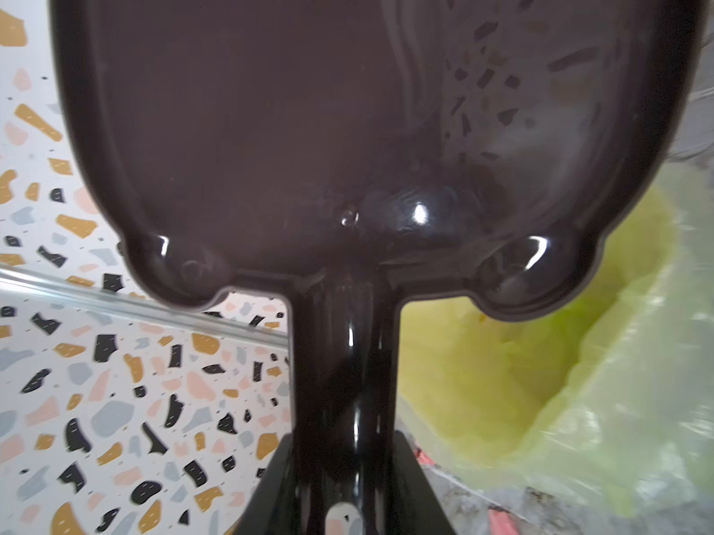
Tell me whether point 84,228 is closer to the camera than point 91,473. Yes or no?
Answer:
No.
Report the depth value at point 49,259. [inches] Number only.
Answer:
19.8
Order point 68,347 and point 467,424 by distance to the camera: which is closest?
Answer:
point 467,424
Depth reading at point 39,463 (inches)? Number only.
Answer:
15.4
